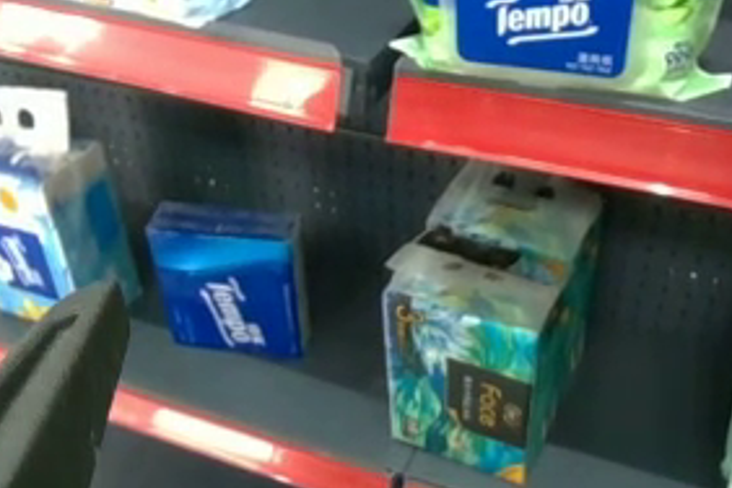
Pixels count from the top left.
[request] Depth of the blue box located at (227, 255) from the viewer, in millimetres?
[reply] Close to 802 millimetres.
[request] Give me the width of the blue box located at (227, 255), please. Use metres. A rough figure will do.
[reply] Around 0.15 metres across.
